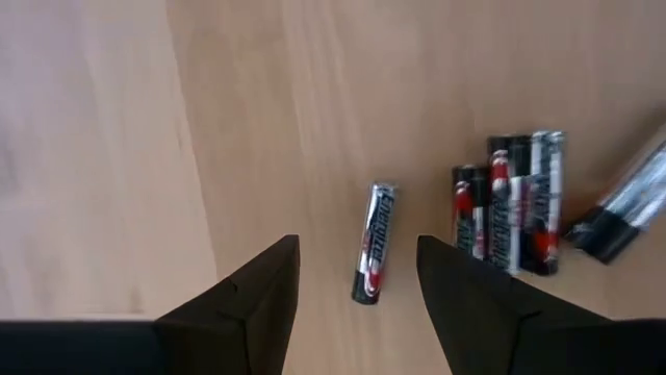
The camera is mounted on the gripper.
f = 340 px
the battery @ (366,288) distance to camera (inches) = 4.7
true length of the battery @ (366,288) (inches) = 1.7
